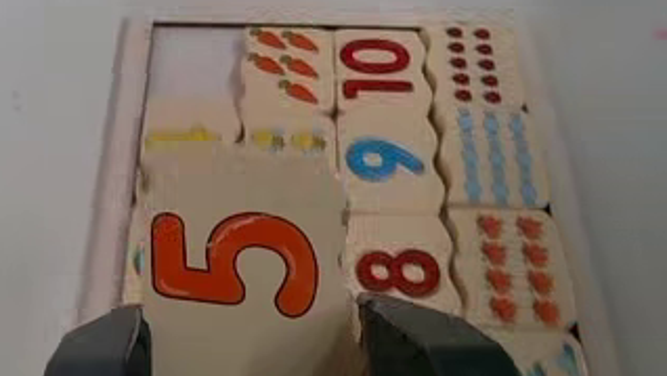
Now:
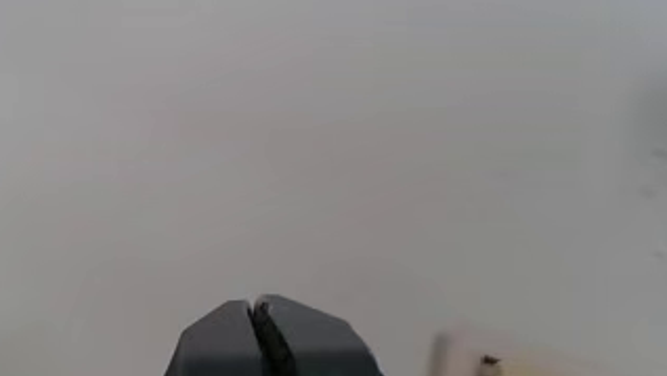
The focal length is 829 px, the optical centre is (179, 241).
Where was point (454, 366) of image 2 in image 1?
[132, 38]
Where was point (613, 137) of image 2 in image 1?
out of view
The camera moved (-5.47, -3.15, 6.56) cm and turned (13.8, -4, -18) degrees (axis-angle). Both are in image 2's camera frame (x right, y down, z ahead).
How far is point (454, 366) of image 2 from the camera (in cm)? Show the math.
In image 1: (132, 38)
Lens distortion: small
Corrected for the turn = (132, 38) rotated by (-13.8, 4, 18) degrees = (222, 243)
Shift in x = 222 - 454 = -232 px
Pixels from centre = 222 - 179 = 43 px
Depth = (focal length · move right - pixels from centre · move ahead) / shift = (829 · (-5.47) - 43 · 6.56) / (-232) = (-4534.63 - 282.08) / (-232) = -4816.71 / (-232) = 20.8 cm
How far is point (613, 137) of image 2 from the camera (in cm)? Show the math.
In image 1: out of view, so can't triangulate
Estimated depth ≈ 29.4 cm
